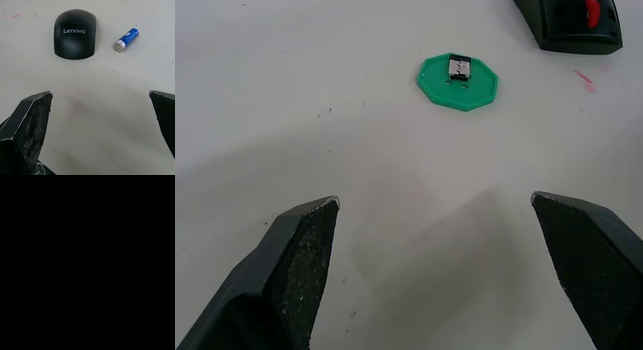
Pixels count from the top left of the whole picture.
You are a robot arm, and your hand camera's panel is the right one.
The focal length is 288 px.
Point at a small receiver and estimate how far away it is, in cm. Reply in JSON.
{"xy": [459, 69], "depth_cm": 18.2}
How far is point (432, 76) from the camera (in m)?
0.18
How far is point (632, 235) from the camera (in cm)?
6.6
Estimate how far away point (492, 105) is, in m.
0.18
